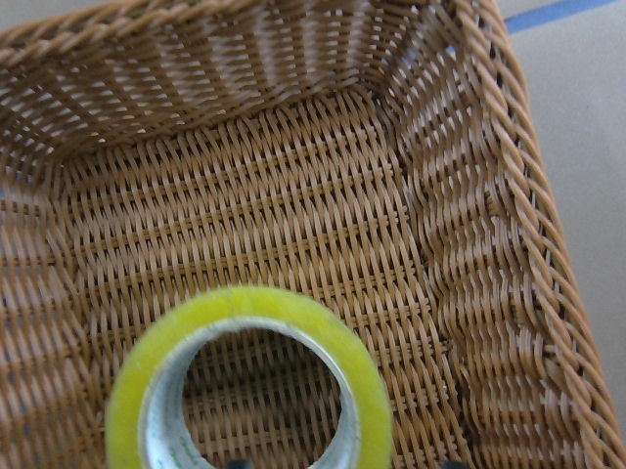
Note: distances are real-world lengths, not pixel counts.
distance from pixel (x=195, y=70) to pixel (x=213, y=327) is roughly twelve centimetres
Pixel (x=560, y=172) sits twenty-four centimetres from the camera.
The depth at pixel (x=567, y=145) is twenty-four centimetres.
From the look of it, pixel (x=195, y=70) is twenty-one centimetres from the camera.
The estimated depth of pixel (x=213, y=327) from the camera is seventeen centimetres.
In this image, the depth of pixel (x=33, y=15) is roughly twenty-five centimetres.
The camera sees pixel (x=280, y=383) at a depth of twenty-two centimetres.
